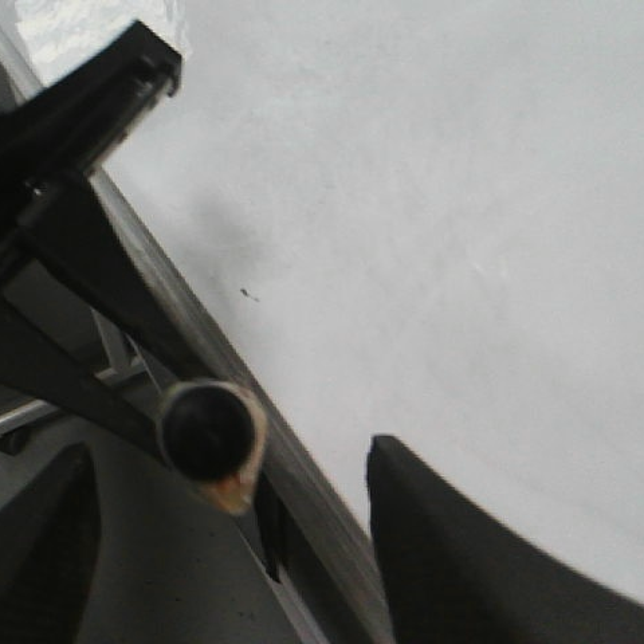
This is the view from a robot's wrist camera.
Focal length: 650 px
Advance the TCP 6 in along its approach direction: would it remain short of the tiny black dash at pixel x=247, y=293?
Yes
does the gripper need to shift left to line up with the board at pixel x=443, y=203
No
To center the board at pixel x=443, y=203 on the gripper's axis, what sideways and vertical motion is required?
Right 3.2 in / up 0.8 in
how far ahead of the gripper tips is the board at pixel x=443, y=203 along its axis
5.8 in
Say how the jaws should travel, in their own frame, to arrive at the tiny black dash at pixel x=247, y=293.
Right 0.3 in / down 1.1 in / forward 7.3 in
